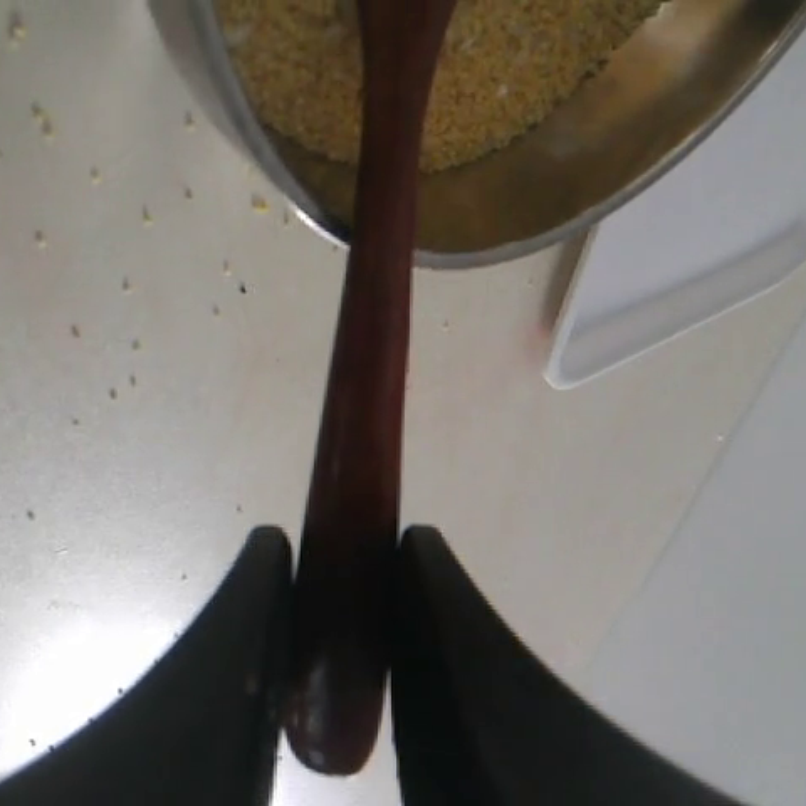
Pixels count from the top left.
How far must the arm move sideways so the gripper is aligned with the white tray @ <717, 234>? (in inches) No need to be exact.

Estimate: 6 inches to the right.

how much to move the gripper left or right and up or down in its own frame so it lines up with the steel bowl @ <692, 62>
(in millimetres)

In the gripper's frame, pointing the fingers straight at the steel bowl @ <692, 62> calls for a shift of 67 millimetres to the right and 71 millimetres up.

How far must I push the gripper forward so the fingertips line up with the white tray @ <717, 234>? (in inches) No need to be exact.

Around 10 inches to go.

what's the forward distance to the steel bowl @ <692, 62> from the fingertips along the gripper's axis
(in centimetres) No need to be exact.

Approximately 7 centimetres.

